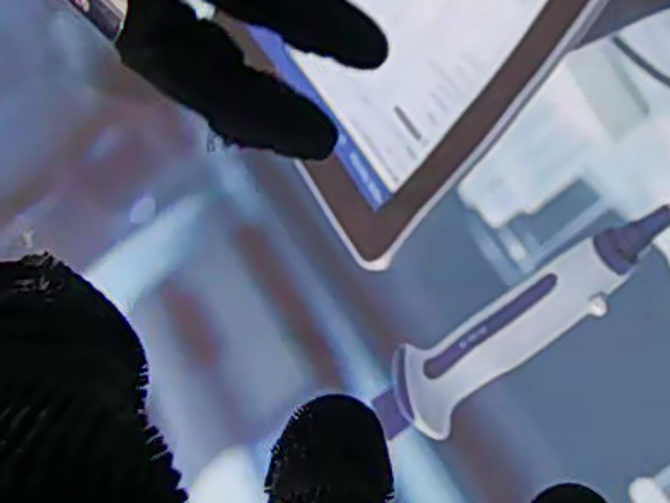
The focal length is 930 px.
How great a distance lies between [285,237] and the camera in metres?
0.881

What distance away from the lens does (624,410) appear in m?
0.661

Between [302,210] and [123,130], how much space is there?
26.0cm

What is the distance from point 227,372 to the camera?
85.6 cm

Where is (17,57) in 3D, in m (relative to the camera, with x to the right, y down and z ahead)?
(-0.350, -0.222, 1.157)

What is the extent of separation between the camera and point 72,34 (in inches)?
44.49

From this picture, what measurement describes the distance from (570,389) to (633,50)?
29.8 cm

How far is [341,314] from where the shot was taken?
82.0cm

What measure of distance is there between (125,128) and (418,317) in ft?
1.397

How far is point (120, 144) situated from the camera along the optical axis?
40.79 inches

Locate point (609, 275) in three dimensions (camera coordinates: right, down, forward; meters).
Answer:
(0.216, 0.018, 0.706)

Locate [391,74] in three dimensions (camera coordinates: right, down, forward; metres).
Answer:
(0.057, -0.168, 0.891)

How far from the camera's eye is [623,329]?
683 millimetres

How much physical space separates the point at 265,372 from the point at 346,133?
233mm

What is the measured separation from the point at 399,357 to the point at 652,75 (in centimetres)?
31.6

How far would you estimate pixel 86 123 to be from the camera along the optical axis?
1072 mm

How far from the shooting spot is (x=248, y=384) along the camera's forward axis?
841 millimetres
